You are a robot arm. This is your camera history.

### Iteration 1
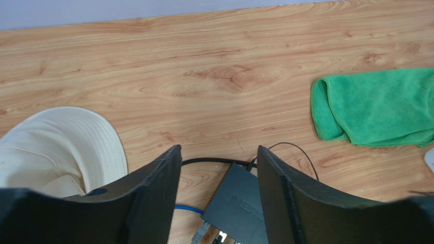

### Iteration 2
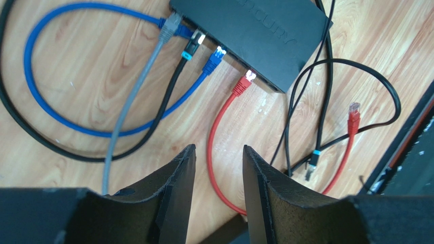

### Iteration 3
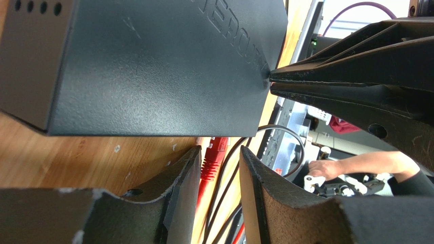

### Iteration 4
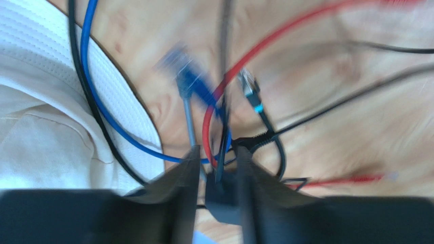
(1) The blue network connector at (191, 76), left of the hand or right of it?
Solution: left
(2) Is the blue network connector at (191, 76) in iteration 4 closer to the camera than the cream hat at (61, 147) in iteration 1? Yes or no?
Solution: yes
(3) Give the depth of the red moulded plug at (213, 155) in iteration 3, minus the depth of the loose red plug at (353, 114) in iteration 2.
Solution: -12.4 cm
